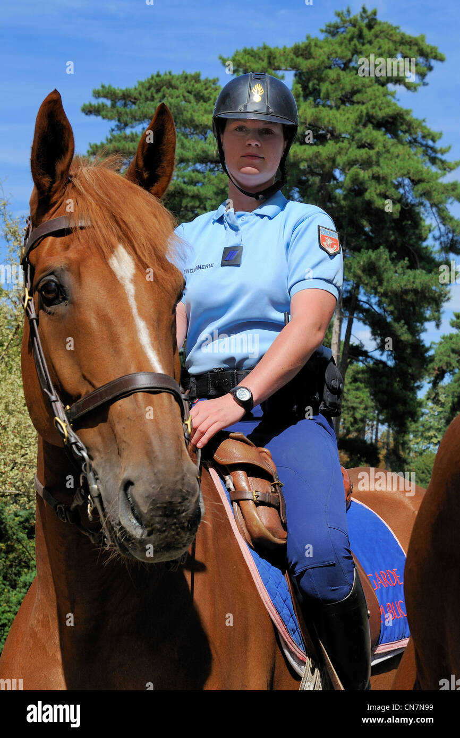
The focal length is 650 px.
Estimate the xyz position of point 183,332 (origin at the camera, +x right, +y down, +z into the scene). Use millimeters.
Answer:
(-237, -188, 3340)

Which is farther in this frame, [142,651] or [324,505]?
[324,505]

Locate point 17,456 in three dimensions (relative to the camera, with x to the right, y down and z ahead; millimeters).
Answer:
(-3915, 1622, 12070)

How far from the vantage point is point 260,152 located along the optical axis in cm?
339

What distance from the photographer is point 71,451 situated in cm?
212

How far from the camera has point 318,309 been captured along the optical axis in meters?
2.89

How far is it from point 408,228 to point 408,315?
3.10 m

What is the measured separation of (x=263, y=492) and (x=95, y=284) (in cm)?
116

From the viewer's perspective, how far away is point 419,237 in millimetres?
22938

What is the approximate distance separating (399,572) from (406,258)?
770 inches

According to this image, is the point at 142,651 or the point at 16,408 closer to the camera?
the point at 142,651

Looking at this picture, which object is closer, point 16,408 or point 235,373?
point 235,373

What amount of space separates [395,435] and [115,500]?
23.5 meters

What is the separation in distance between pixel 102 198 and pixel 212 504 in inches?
51.3

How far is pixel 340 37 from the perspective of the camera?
23516mm

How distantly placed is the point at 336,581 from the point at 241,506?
0.49 metres

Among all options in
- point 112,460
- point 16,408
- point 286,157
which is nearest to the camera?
point 112,460

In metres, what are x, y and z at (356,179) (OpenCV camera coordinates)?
(3.91, -5.84, 20.19)

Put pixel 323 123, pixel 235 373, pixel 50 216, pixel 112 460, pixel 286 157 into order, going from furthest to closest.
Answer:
pixel 323 123 → pixel 286 157 → pixel 235 373 → pixel 50 216 → pixel 112 460

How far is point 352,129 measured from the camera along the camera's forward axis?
2075 centimetres

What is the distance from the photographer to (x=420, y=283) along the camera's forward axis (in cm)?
2120

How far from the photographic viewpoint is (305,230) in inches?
123

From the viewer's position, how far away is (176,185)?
21.5 meters
